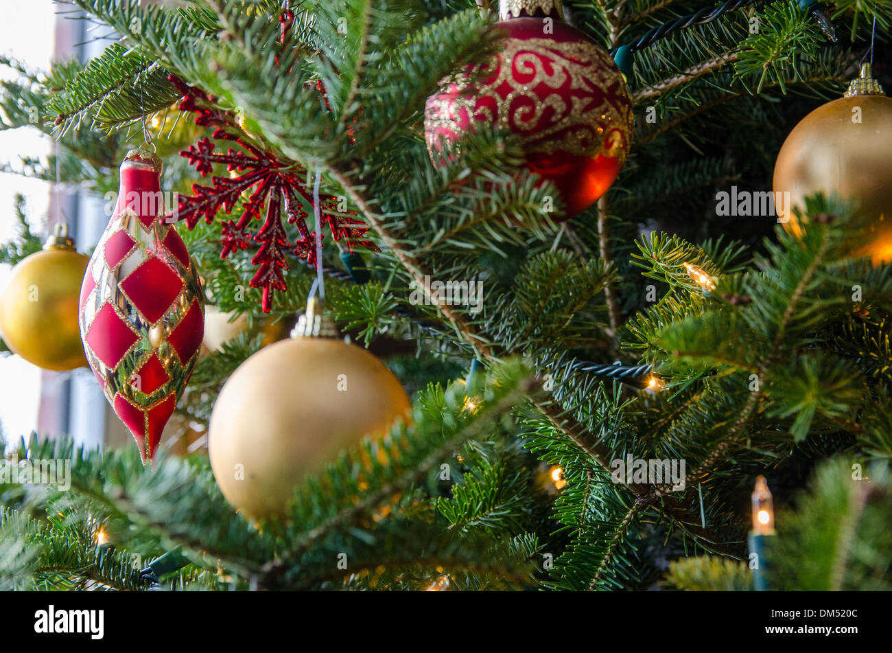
[request] distance camera the gold ball ornament located at x=297, y=414
A. 58.1 cm
B. 32.4 cm
[reply] B. 32.4 cm
[request] distance camera the red glitter snowflake ornament located at x=261, y=202
A. 11.6 cm
B. 43.4 cm
C. 22.4 cm
[reply] B. 43.4 cm
[request] distance camera the lit light bulb located at x=763, y=509
A. 33.9 cm
B. 71.7 cm
[reply] A. 33.9 cm
[request] distance camera pixel x=877, y=359
A. 62.8 cm
B. 42.5 cm
C. 92.9 cm
D. 28.7 cm
[reply] B. 42.5 cm
[request] distance camera pixel x=887, y=439
A. 34.8 cm
B. 9.1 cm
C. 14.2 cm
D. 22.2 cm
[reply] A. 34.8 cm
